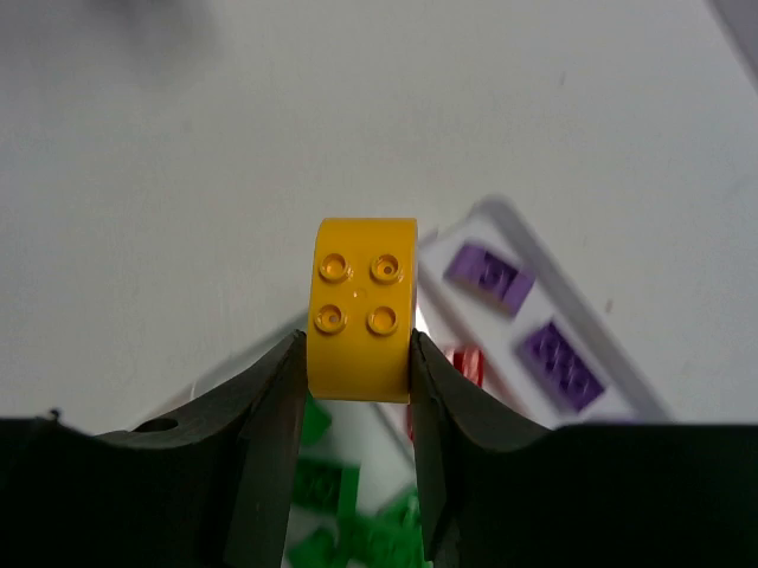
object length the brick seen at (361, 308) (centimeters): 5.7
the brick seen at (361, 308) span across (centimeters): 3.2
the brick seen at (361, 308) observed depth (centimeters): 14.3
